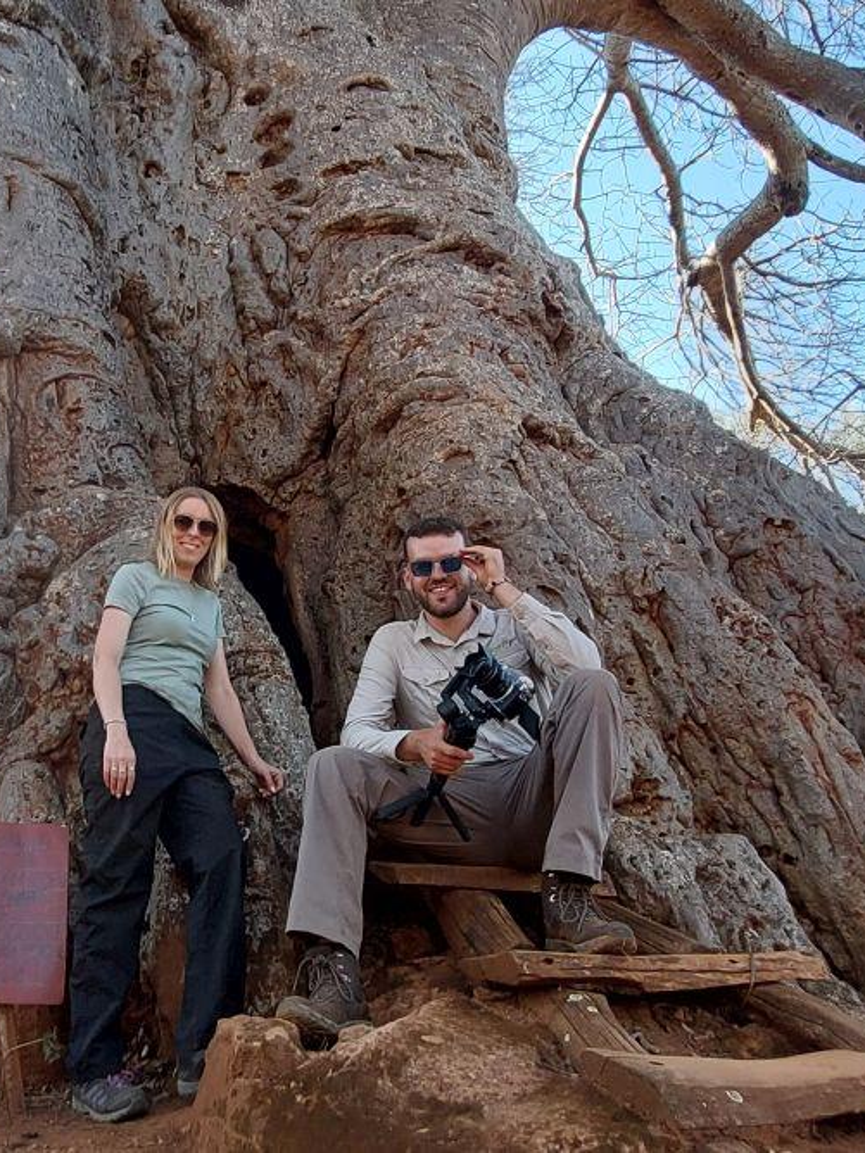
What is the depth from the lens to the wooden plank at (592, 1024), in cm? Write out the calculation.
Edges: (523, 1002), (645, 1052)
Real span across the view: about 27.5 cm
Span in pixels = sqrt((645 - 523)^2 + (1052 - 1002)^2) = 132 px
Focal length: about 1140 px
Distance from the camera = focal length * real span / span in pixels = 1140 * 27.5 / 132 = 237.5 cm
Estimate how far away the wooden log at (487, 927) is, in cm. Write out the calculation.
Edges: (432, 893), (531, 945)
Real span across the view: about 27.7 cm
Span in pixels = sqrt((531 - 432)^2 + (945 - 893)^2) = 112 px
Distance from the camera = focal length * real span / span in pixels = 1140 * 27.7 / 112 = 281.9 cm
